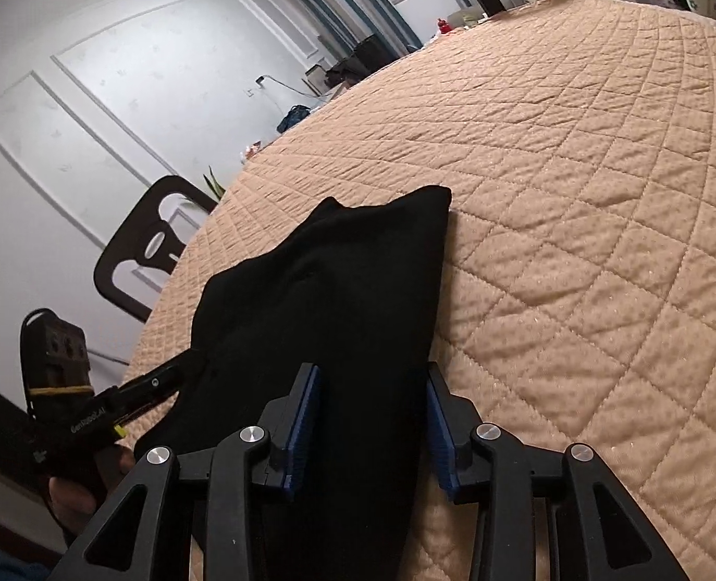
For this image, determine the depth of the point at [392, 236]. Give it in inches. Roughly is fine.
6 in.

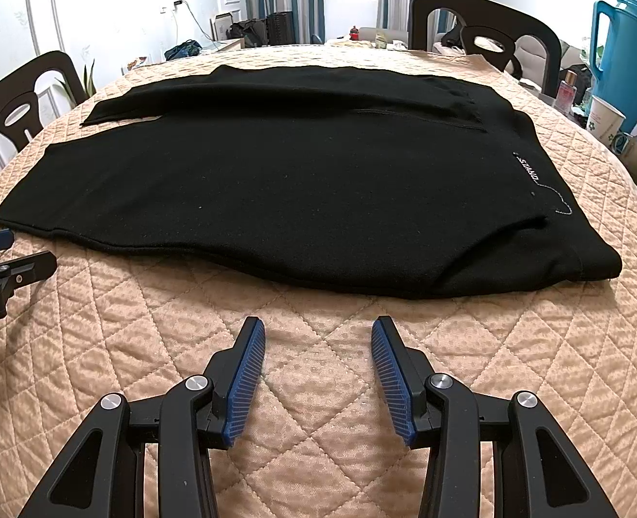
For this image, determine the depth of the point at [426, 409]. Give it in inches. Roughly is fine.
3 in.

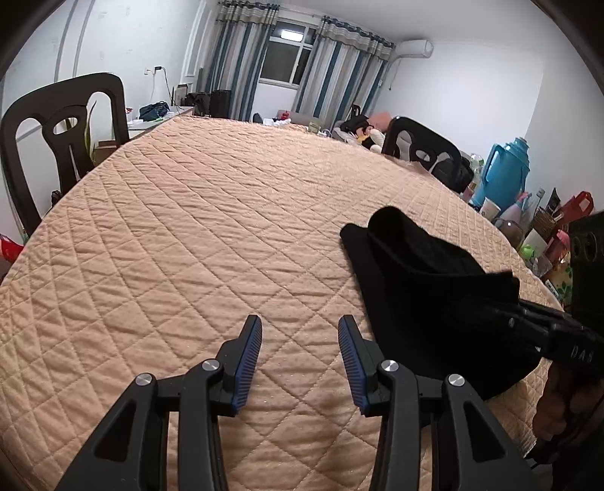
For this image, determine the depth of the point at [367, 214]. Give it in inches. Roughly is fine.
12 in.

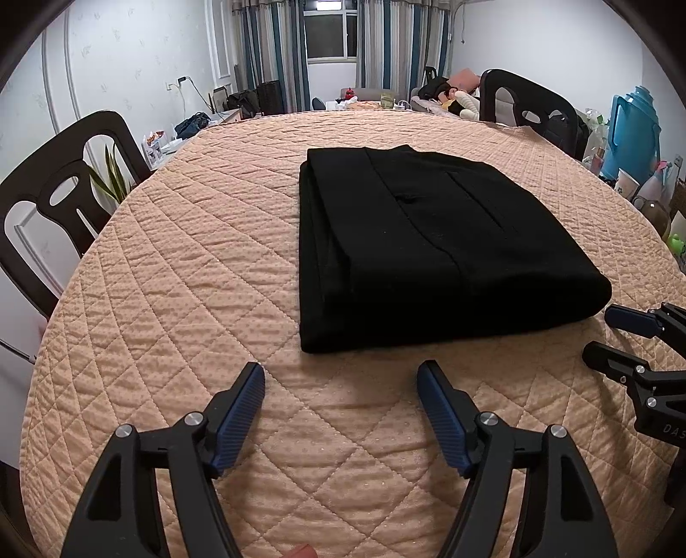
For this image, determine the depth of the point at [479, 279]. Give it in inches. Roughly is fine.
4 in.

